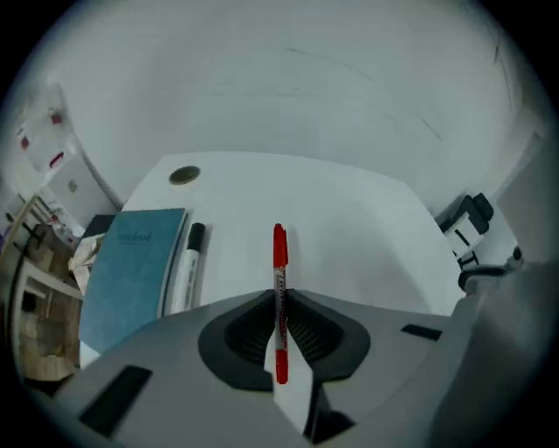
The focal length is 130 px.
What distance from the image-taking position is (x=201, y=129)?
1.058 ft

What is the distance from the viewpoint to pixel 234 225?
0.591 ft

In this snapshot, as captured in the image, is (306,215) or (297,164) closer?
(306,215)

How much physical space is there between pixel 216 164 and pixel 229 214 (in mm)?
162

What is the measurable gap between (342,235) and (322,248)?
4.9 cm

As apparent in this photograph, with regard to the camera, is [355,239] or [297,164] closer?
[355,239]

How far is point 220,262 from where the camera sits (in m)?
0.146

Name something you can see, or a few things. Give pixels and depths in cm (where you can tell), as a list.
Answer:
- round cable grommet (183, 174)
- red pen (280, 263): 11.8 cm
- teal notebook (127, 267)
- black cap (196, 236): 14.8 cm

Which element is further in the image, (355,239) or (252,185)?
(252,185)

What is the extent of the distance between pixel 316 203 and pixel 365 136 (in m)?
0.390

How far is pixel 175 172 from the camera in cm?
23.3

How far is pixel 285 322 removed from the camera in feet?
0.322

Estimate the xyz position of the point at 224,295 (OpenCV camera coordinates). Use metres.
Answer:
(-0.058, 0.075, 0.125)

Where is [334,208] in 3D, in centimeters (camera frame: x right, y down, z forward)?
(10.6, -3.1, 23.7)

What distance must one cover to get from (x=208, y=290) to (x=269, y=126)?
0.429 metres

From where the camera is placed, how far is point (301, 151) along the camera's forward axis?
39.7 centimetres

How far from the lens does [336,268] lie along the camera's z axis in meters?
0.165

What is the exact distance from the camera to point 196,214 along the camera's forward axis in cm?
18.0
